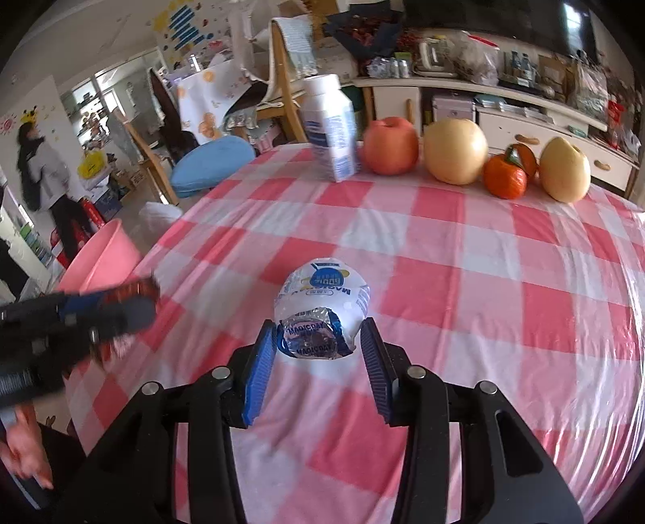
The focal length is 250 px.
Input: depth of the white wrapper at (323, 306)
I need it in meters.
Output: 0.110 m
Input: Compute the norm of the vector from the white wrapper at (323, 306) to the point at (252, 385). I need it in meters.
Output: 0.049 m
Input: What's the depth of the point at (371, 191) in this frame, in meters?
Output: 0.271 m
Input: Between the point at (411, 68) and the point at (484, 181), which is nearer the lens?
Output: the point at (484, 181)
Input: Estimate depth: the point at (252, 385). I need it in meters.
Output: 0.073 m
